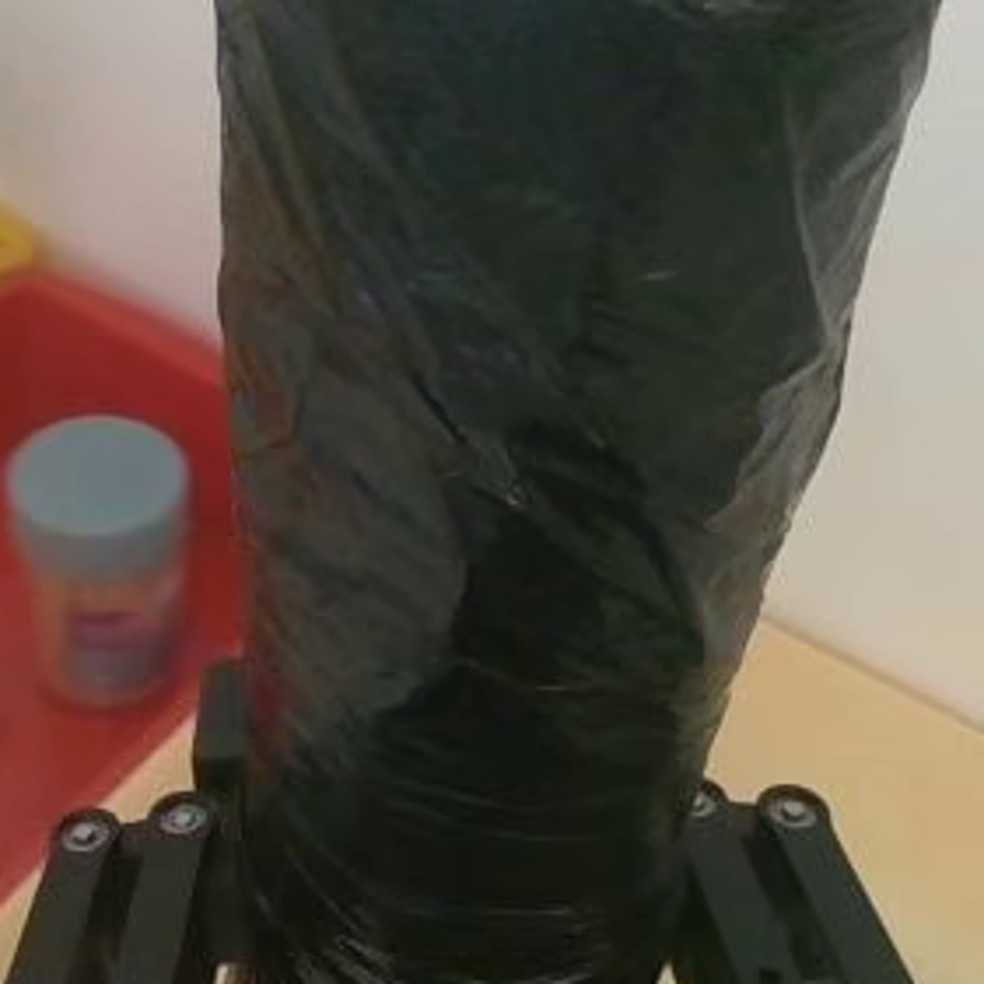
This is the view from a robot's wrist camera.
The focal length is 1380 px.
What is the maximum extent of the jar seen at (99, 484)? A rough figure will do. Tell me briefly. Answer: Estimated 3 inches.
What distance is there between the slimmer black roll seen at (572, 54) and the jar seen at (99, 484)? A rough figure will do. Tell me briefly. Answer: Around 13 inches.
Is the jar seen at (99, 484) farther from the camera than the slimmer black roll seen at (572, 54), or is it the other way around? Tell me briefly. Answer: The jar lies farther out.
